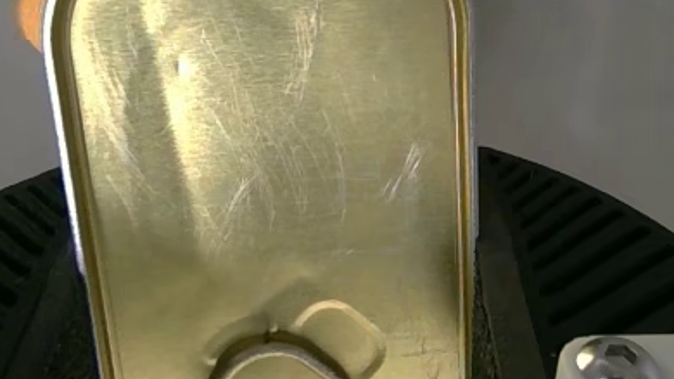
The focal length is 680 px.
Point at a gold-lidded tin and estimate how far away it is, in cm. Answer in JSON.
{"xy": [260, 66], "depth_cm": 8.8}
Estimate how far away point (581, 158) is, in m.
0.218
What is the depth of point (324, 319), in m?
0.092
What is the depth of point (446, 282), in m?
0.094
